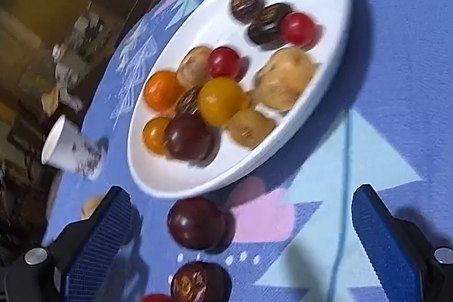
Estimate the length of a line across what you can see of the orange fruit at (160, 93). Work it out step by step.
Real size ≈ 4.2 cm
Edges: (152, 108), (173, 72)
Size in pixels = √((173 - 152)² + (108 - 72)²) = 42 px
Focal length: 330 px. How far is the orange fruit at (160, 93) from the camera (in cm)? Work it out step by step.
Depth = focal length × real size / size in pixels = 330 × 4.2 / 42 = 33.0 cm
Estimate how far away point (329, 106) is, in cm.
21.0
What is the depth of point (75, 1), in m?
1.20
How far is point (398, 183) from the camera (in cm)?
15.0
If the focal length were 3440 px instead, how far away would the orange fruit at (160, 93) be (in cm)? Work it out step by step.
Depth = focal length × real size / size in pixels = 3440 × 4.2 / 42 = 344.0 cm
